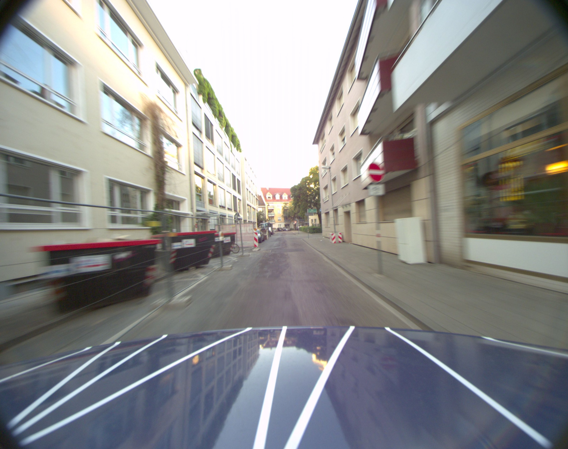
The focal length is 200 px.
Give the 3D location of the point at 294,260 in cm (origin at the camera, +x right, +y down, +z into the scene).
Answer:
(44, 165, 982)

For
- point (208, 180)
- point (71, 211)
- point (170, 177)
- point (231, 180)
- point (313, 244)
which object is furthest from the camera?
point (231, 180)

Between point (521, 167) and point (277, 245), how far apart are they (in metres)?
14.3

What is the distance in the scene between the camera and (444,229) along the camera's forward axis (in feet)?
19.0

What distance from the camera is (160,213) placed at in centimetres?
1102

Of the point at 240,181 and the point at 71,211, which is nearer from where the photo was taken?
the point at 71,211

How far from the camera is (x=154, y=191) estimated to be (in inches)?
437

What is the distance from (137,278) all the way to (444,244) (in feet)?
26.4

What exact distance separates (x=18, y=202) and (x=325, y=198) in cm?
2076

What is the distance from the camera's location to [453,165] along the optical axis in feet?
17.7

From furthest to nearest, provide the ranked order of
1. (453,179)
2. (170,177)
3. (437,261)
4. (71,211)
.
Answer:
(170,177) → (71,211) → (437,261) → (453,179)

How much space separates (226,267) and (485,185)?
29.6 ft

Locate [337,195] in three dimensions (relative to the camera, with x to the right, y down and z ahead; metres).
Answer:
(4.35, -2.54, 16.49)

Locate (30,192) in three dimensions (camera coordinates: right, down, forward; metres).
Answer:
(-9.41, -1.25, 7.37)

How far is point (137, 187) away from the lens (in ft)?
32.3

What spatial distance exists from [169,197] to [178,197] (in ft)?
2.99

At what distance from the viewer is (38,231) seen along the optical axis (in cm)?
596

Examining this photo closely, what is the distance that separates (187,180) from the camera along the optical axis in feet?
49.1

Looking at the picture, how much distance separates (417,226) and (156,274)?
7386 millimetres

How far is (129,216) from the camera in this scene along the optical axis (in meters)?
10.9

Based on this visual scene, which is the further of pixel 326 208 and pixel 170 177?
pixel 326 208

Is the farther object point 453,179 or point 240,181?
point 240,181

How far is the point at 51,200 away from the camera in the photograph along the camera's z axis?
24.2 feet
